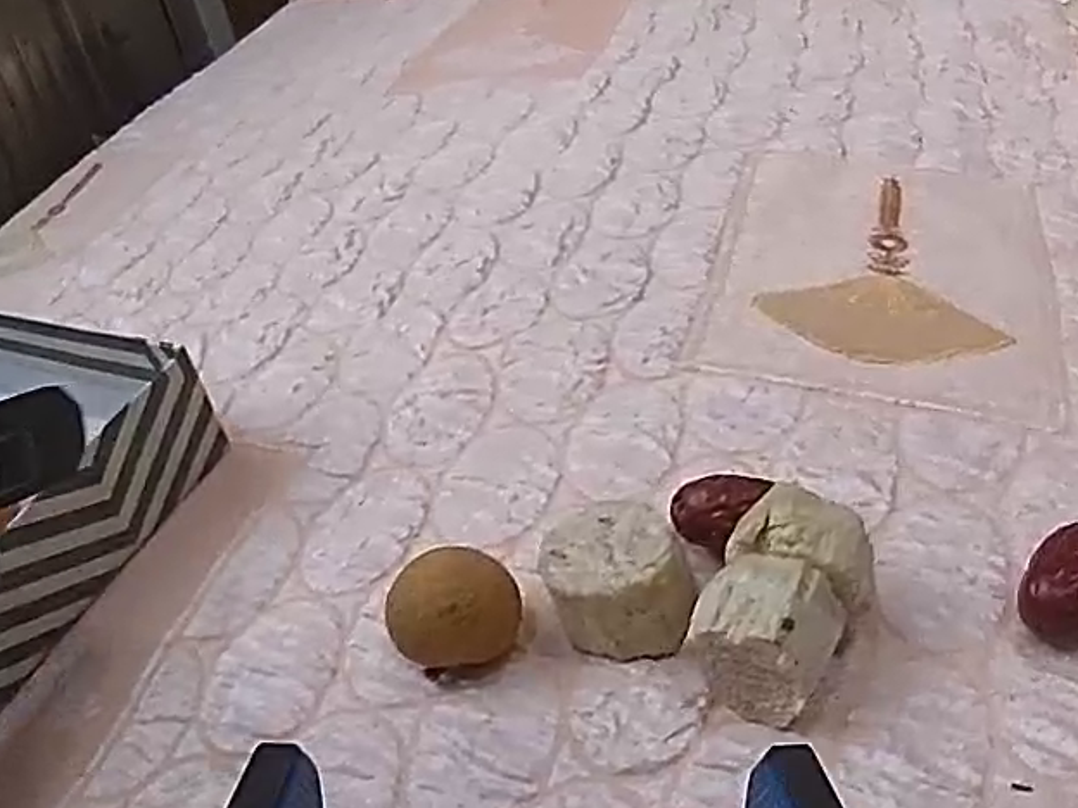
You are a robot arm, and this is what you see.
In reality, the longan seen at <453, 605> is 0.029 meters wide.
Straight-line distance, the box seen at <26, 558> to the red date seen at <717, 510>: 0.169 meters.
The distance from the camera to the box seen at <26, 558> is 0.249 meters.
